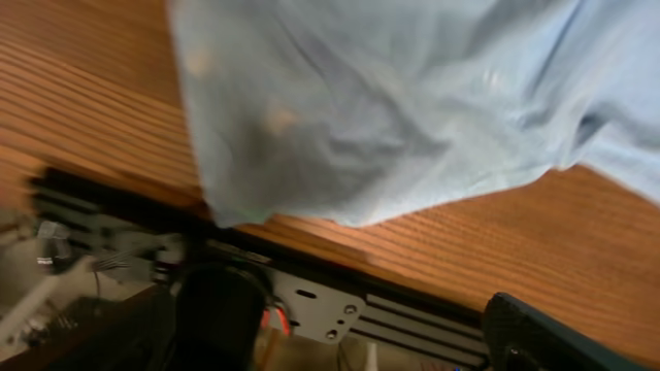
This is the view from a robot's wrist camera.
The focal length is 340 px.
Q1. Along the direction of approach, how far does the metal plate at <320, 304> lie ahead of the tips (cm)?
A1. about 12 cm

